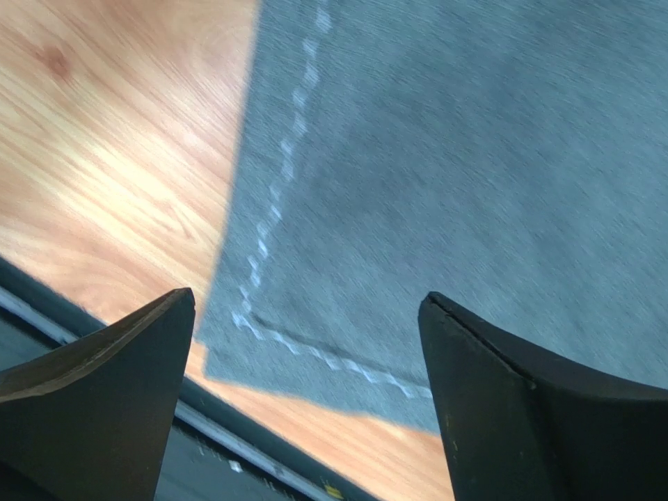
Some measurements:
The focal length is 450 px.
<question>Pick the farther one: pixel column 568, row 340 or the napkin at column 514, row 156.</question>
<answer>pixel column 568, row 340</answer>
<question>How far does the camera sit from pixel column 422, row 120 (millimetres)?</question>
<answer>Close to 204 mm.</answer>
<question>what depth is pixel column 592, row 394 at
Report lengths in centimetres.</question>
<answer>Estimated at 6.5 cm.</answer>
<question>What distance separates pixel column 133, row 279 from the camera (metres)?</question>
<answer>Approximately 0.241 m.</answer>
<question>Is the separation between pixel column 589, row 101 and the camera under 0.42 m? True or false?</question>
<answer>true</answer>
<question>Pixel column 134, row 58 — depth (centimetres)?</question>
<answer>The camera is 19.7 cm from pixel column 134, row 58.</answer>
